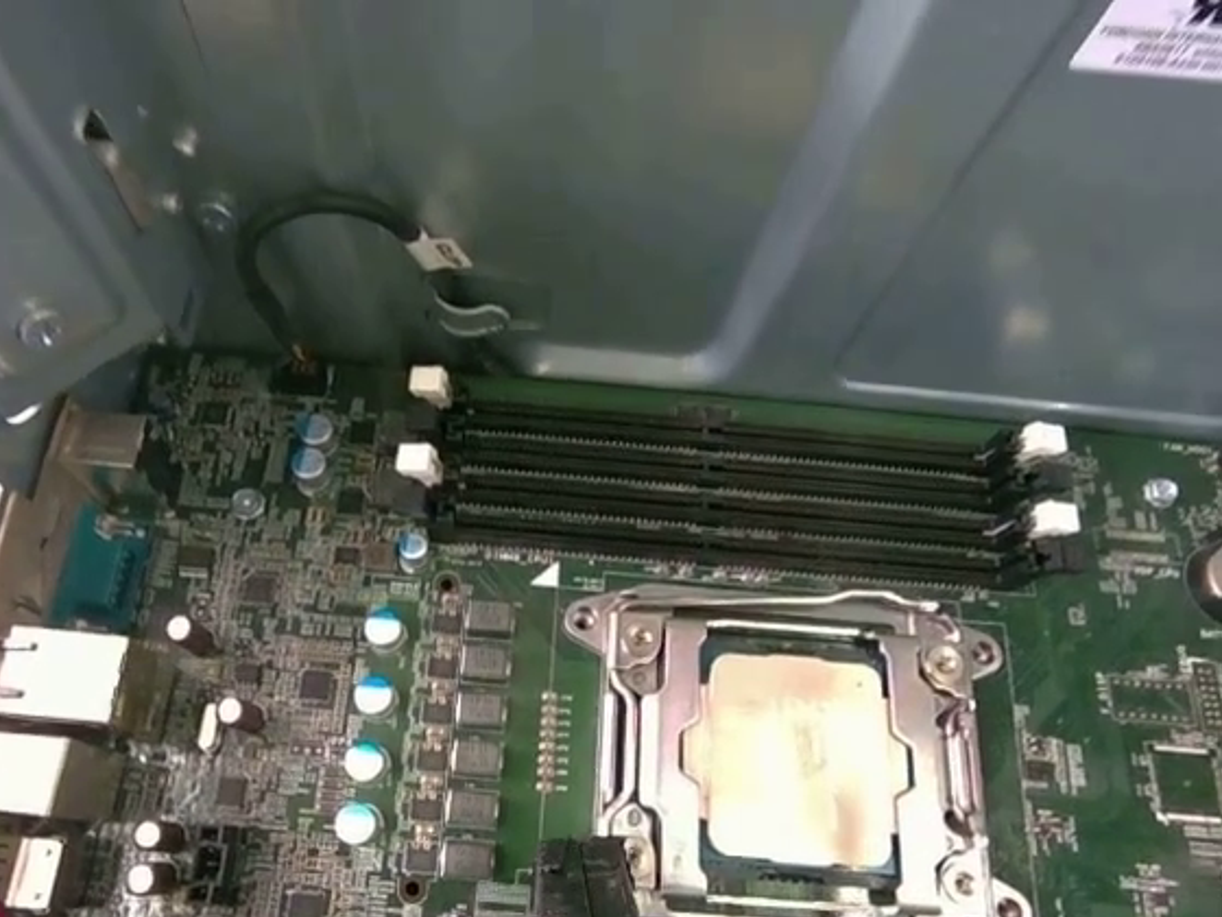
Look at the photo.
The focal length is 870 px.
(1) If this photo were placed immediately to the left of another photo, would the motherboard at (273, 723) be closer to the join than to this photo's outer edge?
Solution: No
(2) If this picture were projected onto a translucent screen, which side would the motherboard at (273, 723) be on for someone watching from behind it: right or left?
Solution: Right
